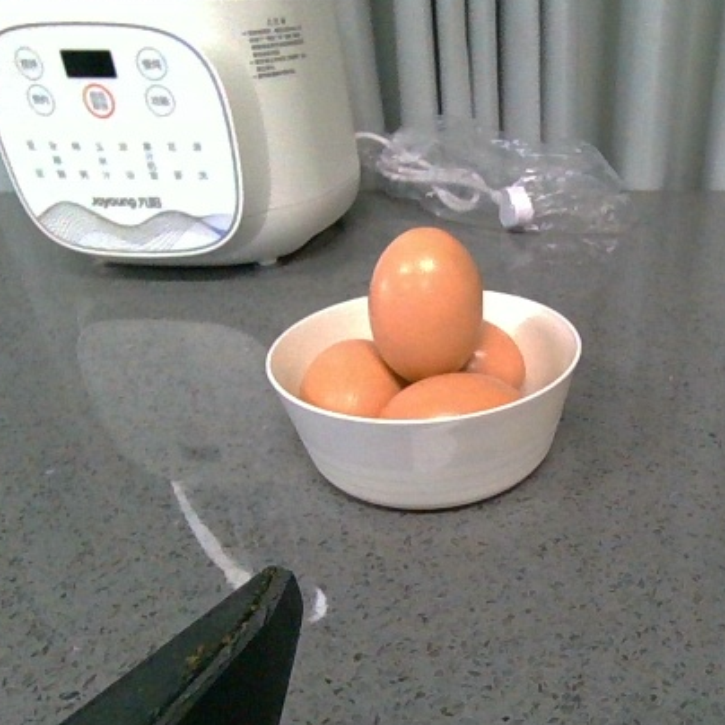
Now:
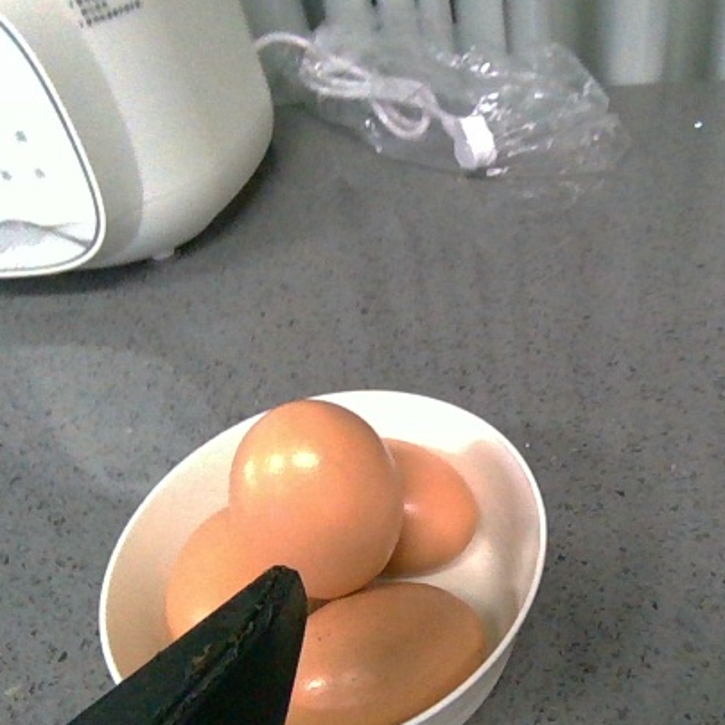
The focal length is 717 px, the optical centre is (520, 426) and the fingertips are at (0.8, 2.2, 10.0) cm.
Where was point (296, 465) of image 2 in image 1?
[421, 268]
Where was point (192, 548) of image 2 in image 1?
[325, 357]
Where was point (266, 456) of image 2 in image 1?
[402, 260]
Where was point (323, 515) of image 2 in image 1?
[435, 305]
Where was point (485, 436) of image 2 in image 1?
[536, 312]
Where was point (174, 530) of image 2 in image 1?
[308, 353]
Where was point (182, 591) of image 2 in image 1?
[316, 380]
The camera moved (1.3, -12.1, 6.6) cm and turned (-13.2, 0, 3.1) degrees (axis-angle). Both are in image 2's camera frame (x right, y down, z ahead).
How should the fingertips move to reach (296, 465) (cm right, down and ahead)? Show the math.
In image 1: (421, 268)
Lens distortion: small
Without the rotation = (421, 268) rotated by (13.2, 0, -3.1) degrees = (399, 88)
Parallax in y = 88 - 465 = -377 px
Pixels from centre = 88 - 426 = -338 px
Depth = (focal length * move down - pixels from centre * move ahead) / parallax = (717 * (-12.1) - (-338) * 6.6) / (-377) = (-8675.7 - (-2230.8)) / (-377) = -6444.9 / (-377) = 17.1 cm
Right of the camera = (x - centre x) * depth / focal length = (296 - 520) * 17.1 / 717 = -5.3 cm
Down from the camera = (y - centre y) * depth / focal length = (465 - 426) * 17.1 / 717 = 0.9 cm
From the fingertips = (right, down, depth) - fingertips = (-5.3, 0.9, 17.1) - (0.8, 2.2, 10.0) = (-6.1, -1.3, 7.1) cm
Between the fingers? no
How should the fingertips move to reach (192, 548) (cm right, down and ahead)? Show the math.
In image 1: (325, 357)
Lens distortion: small
Without the rotation = (325, 357) rotated by (13.2, 0, -3.1) degrees = (307, 195)
Parallax in y = 195 - 548 = -353 px
Pixels from centre = 195 - 426 = -231 px
Depth = (focal length * move down - pixels from centre * move ahead) / parallax = (717 * (-12.1) - (-231) * 6.6) / (-353) = (-8675.7 - (-1524.6)) / (-353) = -7151.1 / (-353) = 20.3 cm
Right of the camera = (x - centre x) * depth / focal length = (192 - 520) * 20.3 / 717 = -9.3 cm
Down from the camera = (y - centre y) * depth / focal length = (548 - 426) * 20.3 / 717 = 3.5 cm
From the fingertips = (right, down, depth) - fingertips = (-9.3, 3.5, 20.3) - (0.8, 2.2, 10.0) = (-10.1, 1.3, 10.3) cm
Between the fingers? no
